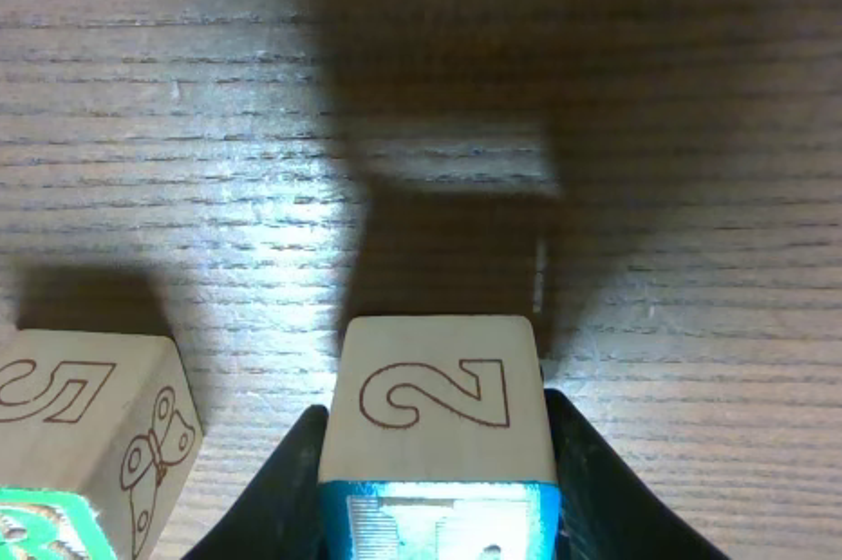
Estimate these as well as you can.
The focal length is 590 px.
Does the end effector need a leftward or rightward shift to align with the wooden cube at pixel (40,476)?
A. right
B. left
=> B
